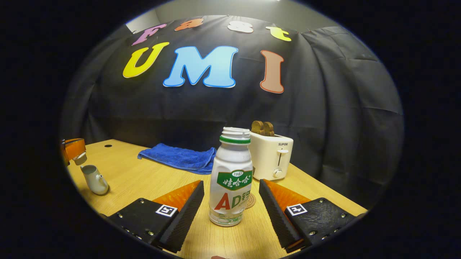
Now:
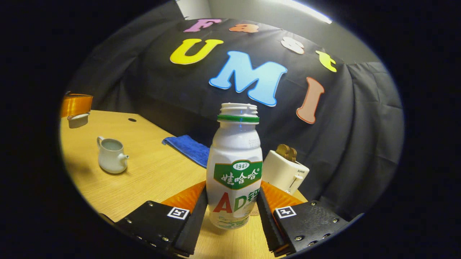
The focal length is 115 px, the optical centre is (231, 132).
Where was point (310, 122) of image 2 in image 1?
[279, 92]
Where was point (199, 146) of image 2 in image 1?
[174, 150]
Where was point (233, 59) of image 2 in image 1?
[182, 55]
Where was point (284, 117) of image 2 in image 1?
[249, 95]
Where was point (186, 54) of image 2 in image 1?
[136, 65]
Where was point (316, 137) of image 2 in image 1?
[290, 105]
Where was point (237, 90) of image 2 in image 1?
[192, 83]
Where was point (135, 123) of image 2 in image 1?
[111, 147]
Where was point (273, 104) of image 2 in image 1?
[233, 84]
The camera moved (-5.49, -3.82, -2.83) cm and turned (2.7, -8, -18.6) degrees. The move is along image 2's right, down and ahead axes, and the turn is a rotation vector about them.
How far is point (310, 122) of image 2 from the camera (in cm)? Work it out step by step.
In image 1: (279, 92)
Lens distortion: too large to triangulate
Depth by eye ~ 48.8 cm
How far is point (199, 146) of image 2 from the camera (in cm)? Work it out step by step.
In image 1: (174, 150)
Lens distortion: too large to triangulate
Depth by eye ~ 51.2 cm
